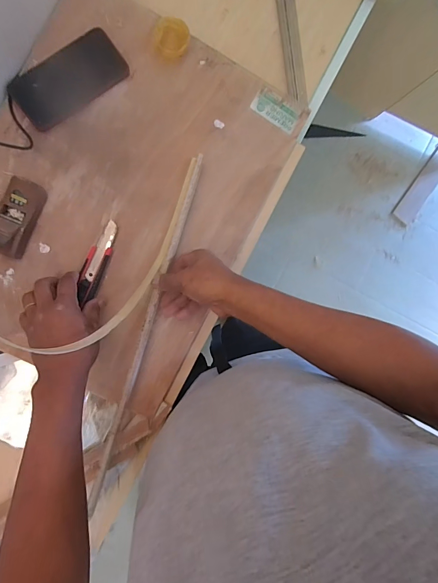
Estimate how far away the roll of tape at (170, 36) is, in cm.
49.4
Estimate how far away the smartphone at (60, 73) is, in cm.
48.3
